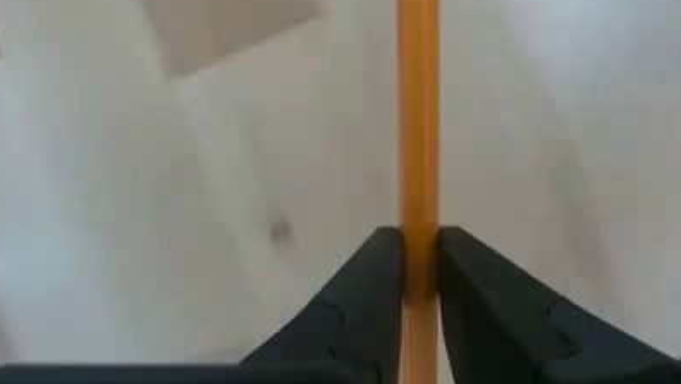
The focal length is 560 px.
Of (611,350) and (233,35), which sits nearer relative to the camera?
(611,350)

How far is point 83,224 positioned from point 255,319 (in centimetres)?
5.6

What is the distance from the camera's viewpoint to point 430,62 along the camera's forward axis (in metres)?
0.090

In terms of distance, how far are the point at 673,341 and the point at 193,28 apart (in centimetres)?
15.2

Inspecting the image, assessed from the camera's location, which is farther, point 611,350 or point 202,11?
point 202,11

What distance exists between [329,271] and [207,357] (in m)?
0.044

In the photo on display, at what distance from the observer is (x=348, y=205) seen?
0.151 metres

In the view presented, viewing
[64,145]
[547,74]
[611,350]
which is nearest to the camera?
[611,350]

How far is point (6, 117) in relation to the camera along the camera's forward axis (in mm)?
162

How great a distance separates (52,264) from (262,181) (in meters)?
0.068

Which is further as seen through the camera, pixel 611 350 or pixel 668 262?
pixel 668 262

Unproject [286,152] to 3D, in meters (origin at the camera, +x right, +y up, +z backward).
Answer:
(-0.015, 0.011, -0.152)

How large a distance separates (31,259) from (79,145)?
3.7cm

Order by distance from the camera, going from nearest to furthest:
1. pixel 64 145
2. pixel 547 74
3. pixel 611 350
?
pixel 611 350
pixel 547 74
pixel 64 145

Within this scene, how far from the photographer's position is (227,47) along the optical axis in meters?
0.149

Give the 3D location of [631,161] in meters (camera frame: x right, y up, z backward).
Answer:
(0.074, 0.008, -0.139)

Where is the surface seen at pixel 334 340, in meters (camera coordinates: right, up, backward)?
(-0.001, -0.017, -0.065)

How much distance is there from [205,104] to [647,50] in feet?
0.380

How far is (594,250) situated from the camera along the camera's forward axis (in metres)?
0.144

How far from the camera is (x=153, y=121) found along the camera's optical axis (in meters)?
0.156

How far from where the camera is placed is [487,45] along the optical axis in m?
0.139

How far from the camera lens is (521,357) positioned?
65mm

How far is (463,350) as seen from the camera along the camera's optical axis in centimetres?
8.8
